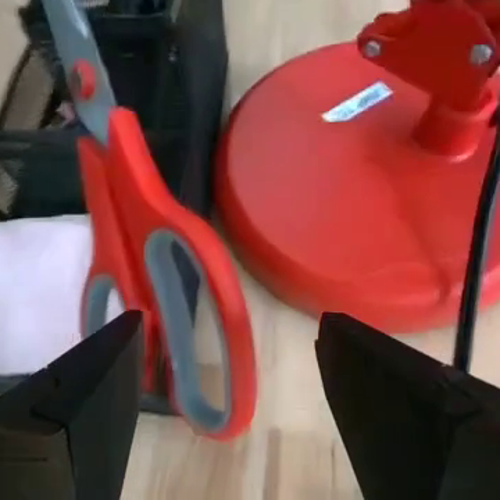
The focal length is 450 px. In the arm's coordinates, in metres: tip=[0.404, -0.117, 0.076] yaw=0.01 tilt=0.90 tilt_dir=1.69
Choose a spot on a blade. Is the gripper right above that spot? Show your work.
Blade: pixel (68, 22)
Going straight down, the gripper lands at: (246, 401)
Gap right in the picture ≈ -0.043 m
Gap up in the picture ≈ 0.081 m
Picture right, in the arm's axes = (cos(yaw), sin(yaw)) = (cos(0.01), sin(0.01)) = (1.000, 0.010)
Picture up, in the arm's axes = (-sin(yaw), cos(yaw)) = (-0.010, 1.000)
Move = gap right * picture right + gap up * picture up = -0.043 * (1.000, 0.010) + 0.081 * (-0.010, 1.000) = (-0.044, 0.081) m
Goal = tip + move = (0.404, -0.117) + (-0.044, 0.081) = (0.360, -0.036) m
Length of the move = sqrt((-0.044)^2 + 0.081^2) = 0.092 m
Lined up (within 0.02 m)? 0.092 >= 0.02, so no
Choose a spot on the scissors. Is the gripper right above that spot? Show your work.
Scissors: pixel (143, 224)
Going straight down, the gripper lands at: (246, 401)
Gap right in the picture ≈ -0.024 m
Gap up in the picture ≈ 0.029 m
Picture right, in the arm's axes = (cos(yaw), sin(yaw)) = (cos(0.01), sin(0.01)) = (1.000, 0.010)
Picture up, in the arm's axes = (-sin(yaw), cos(yaw)) = (-0.010, 1.000)
Move = gap right * picture right + gap up * picture up = -0.024 * (1.000, 0.010) + 0.029 * (-0.010, 1.000) = (-0.024, 0.029) m
Goal = tip + move = (0.404, -0.117) + (-0.024, 0.029) = (0.380, -0.088) m
Length of the move = sqrt((-0.024)^2 + 0.029^2) = 0.038 m
Lined up (within 0.02 m)? 0.038 >= 0.02, so no
